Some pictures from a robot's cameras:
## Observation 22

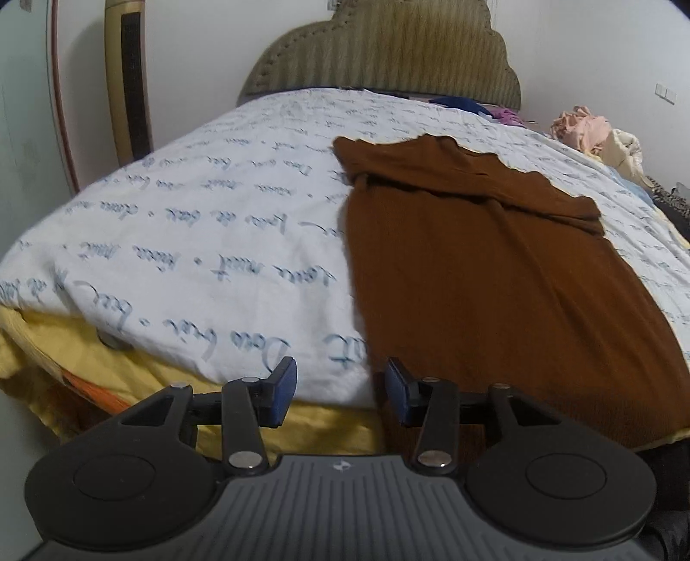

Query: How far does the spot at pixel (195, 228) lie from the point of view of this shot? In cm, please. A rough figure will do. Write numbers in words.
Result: twenty-six centimetres
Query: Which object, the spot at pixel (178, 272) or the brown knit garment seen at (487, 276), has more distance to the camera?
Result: the brown knit garment seen at (487, 276)
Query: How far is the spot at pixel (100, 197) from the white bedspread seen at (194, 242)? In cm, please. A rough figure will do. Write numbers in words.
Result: sixteen centimetres
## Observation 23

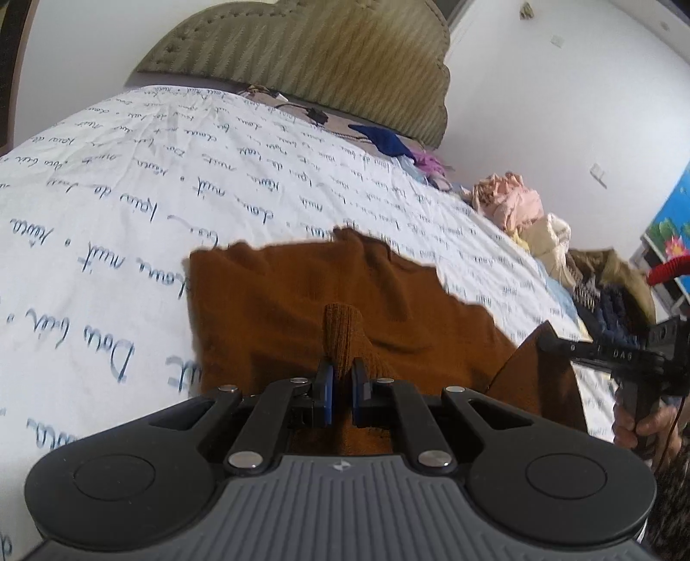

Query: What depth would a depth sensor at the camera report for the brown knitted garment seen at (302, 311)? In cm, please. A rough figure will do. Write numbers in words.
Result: twenty-five centimetres
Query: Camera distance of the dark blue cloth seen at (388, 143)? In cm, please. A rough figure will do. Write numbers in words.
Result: one hundred eighteen centimetres
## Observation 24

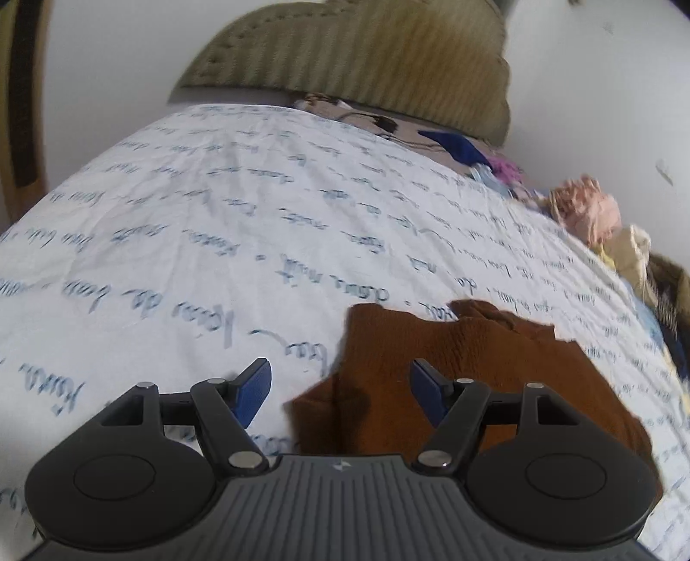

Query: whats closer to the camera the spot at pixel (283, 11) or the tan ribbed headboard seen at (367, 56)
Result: the spot at pixel (283, 11)
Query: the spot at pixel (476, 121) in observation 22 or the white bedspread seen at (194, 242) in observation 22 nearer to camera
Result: the white bedspread seen at (194, 242) in observation 22
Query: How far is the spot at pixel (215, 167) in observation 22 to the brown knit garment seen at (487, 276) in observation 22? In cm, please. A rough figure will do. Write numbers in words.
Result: thirty-three centimetres
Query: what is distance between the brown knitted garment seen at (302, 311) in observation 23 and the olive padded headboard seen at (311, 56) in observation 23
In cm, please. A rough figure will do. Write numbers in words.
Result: one hundred twenty-five centimetres
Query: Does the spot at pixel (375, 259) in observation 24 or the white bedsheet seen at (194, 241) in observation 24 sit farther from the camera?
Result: the spot at pixel (375, 259) in observation 24
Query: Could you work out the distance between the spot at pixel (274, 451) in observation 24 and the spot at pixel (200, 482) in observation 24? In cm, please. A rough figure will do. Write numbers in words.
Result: twelve centimetres
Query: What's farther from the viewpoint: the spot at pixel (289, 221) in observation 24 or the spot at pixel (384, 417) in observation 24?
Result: the spot at pixel (289, 221) in observation 24
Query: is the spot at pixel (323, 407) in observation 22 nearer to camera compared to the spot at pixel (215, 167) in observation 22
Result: yep
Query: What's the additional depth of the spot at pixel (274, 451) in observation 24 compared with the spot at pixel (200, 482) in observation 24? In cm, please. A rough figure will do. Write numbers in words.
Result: ten centimetres
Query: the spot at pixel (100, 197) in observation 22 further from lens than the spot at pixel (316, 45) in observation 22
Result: nope
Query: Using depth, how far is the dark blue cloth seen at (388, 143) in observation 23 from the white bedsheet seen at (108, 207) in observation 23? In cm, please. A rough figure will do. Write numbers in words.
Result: one hundred fifteen centimetres
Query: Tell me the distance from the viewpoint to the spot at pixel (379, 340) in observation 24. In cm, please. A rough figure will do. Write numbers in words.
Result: twenty-three centimetres
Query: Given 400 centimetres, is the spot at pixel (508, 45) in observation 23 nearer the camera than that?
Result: yep
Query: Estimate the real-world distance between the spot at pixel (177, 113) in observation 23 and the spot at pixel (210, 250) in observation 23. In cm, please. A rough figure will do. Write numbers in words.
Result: thirty-three centimetres
